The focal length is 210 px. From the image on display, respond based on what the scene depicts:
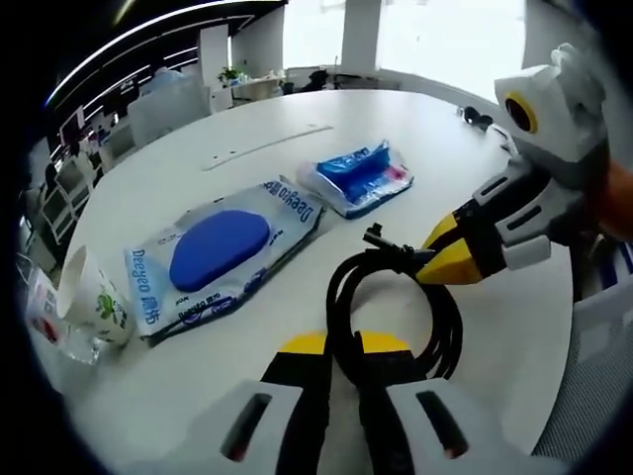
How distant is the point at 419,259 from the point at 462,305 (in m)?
0.06

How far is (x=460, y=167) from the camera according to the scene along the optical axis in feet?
1.10

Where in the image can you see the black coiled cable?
(396, 307)

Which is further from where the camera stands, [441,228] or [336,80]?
[336,80]

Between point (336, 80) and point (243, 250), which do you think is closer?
point (243, 250)

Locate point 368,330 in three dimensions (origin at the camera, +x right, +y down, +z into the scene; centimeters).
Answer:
(2.3, 6.2, 14.1)

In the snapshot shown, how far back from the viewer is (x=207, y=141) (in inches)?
15.79

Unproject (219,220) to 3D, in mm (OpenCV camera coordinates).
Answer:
(-122, -25, 193)

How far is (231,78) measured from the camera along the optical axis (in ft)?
6.90

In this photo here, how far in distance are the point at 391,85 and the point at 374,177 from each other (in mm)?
2378

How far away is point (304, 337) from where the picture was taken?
9.6 centimetres

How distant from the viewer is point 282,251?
174 millimetres

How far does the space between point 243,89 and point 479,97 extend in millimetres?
4289

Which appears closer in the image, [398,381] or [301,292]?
[398,381]

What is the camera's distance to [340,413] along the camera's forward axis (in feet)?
0.33

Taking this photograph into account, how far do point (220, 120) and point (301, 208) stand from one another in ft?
2.05

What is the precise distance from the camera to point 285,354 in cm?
8.0

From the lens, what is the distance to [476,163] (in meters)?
0.37
